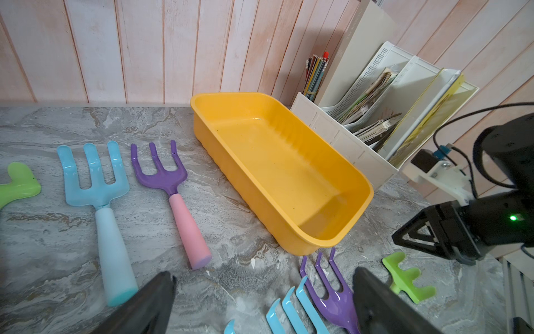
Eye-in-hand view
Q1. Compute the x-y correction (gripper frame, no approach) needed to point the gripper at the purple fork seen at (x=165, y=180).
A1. 5.9 in left and 2.2 in down

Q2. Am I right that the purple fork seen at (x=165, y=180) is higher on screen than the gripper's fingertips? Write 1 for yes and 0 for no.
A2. 1

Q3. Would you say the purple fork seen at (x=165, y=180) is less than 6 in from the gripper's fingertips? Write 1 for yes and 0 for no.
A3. 0

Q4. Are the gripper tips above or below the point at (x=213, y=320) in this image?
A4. above

